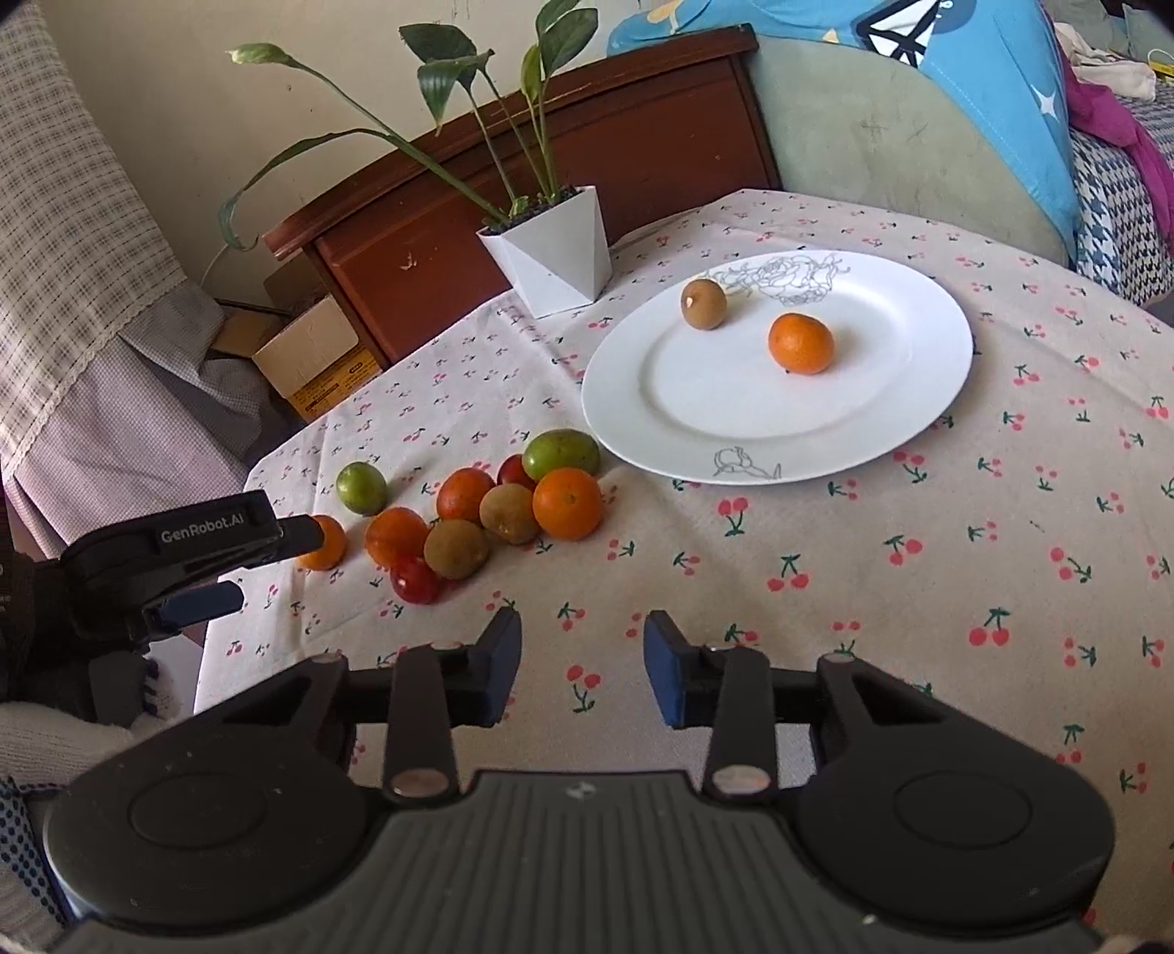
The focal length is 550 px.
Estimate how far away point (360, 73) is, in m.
0.586
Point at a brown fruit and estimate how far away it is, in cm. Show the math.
Location: (454, 548)
Edge pixels: (433, 570), (478, 526)
Span in pixels = sqrt((478 - 433)^2 + (570 - 526)^2) = 63 px
Actual span: about 2.8 cm
Distance = focal length * actual span / span in pixels = 550 * 2.8 / 63 = 24.4 cm
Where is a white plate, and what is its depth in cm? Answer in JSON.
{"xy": [687, 402], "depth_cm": 26.1}
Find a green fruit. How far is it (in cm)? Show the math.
Location: (556, 448)
Edge pixels: (523, 459), (598, 449)
Span in pixels = sqrt((598 - 523)^2 + (459 - 449)^2) = 76 px
Actual span: about 3.5 cm
Distance = focal length * actual span / span in pixels = 550 * 3.5 / 76 = 25.3 cm
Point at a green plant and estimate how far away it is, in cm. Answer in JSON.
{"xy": [572, 24], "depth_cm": 33.0}
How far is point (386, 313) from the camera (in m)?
0.451
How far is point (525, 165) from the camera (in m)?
0.412
